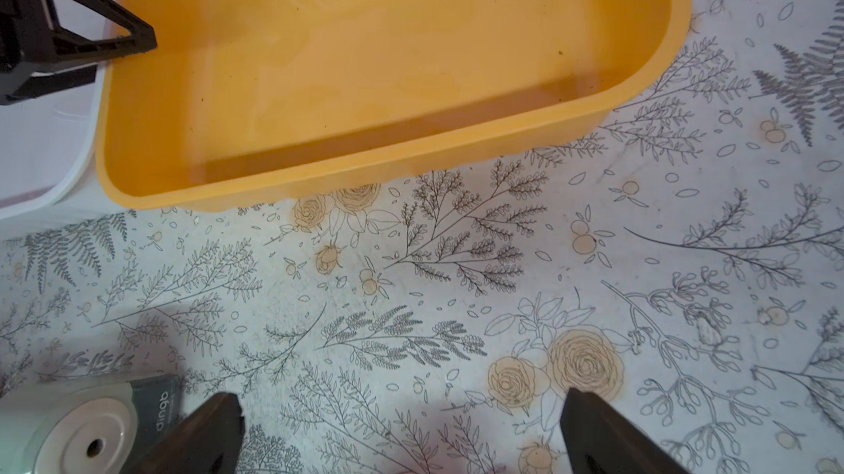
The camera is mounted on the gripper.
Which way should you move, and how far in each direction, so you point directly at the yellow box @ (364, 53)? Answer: Needs 32 mm left and 78 mm up to point at the yellow box.
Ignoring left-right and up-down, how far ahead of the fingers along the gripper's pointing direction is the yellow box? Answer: Around 244 mm to go.
